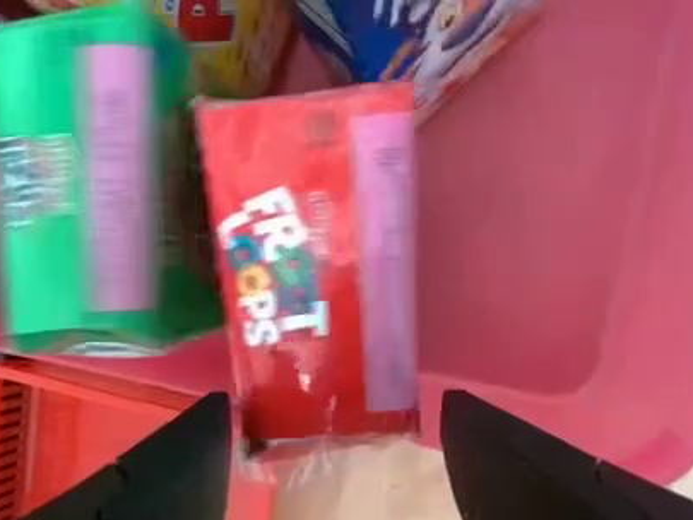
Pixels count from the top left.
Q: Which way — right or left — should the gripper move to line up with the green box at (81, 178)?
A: left
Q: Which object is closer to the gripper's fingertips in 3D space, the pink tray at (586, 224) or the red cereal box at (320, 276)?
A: the red cereal box
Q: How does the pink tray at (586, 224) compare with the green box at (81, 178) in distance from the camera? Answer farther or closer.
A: farther
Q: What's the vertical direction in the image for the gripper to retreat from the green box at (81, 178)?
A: down
